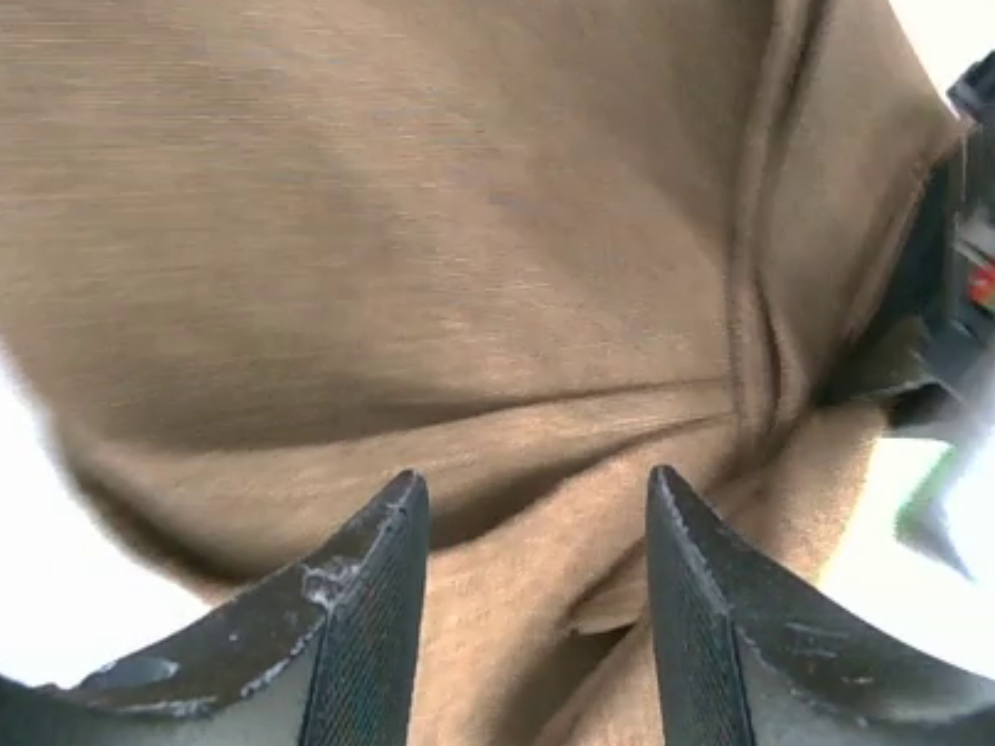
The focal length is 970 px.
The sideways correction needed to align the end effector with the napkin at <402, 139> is 29 mm left.
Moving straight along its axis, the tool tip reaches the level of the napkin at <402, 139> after 97 mm.
